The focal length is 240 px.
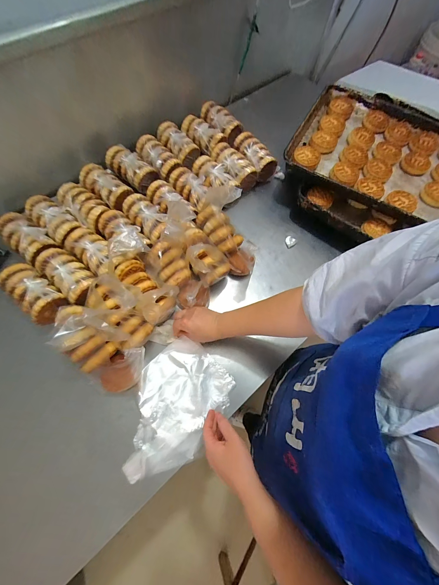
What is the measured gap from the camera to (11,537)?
449 mm

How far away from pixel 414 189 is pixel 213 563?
5.273ft

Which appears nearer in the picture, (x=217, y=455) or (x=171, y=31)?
(x=217, y=455)

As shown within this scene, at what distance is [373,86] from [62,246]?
1.445 metres

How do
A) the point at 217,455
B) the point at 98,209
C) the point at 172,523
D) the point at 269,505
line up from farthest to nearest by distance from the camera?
the point at 172,523, the point at 98,209, the point at 217,455, the point at 269,505

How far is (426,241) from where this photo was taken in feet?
0.768

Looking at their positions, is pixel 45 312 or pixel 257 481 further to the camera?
pixel 45 312

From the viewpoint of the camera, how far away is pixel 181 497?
44.35 inches

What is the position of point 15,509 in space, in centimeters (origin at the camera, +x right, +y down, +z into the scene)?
(-39.3, 41.9, 46.7)

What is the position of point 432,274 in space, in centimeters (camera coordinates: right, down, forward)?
(19.0, -1.6, 21.6)

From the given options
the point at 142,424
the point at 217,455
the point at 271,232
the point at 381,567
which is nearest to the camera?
the point at 381,567

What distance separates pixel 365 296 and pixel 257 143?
661 millimetres

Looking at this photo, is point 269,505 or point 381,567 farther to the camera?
point 269,505

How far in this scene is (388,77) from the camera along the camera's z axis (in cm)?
107.0

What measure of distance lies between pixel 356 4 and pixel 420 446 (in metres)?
1.549

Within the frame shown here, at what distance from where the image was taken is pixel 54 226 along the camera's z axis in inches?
23.55

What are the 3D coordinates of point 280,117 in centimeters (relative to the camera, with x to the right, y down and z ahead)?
(27.0, -77.8, 107.5)

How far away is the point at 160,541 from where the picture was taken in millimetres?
1060

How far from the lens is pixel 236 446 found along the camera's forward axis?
16.01 inches

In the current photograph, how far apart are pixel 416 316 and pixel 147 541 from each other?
1.436m

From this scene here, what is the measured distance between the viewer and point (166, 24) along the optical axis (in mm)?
660

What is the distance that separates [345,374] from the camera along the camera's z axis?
0.239 m

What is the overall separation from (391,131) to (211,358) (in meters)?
0.875
